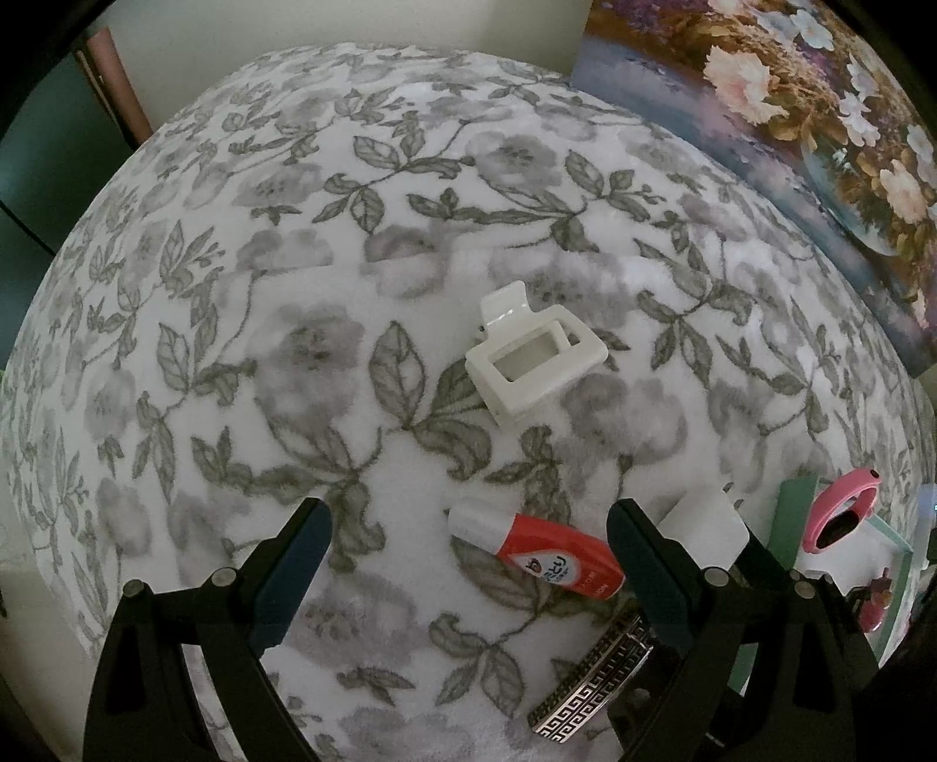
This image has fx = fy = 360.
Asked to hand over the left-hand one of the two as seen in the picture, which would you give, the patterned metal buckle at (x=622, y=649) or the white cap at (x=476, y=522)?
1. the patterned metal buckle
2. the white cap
2
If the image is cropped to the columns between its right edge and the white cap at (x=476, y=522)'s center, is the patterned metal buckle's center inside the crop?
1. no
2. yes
2
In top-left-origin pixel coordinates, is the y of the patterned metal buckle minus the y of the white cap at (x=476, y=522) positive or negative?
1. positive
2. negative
1
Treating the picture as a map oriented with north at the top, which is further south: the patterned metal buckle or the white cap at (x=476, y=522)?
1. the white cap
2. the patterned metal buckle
2
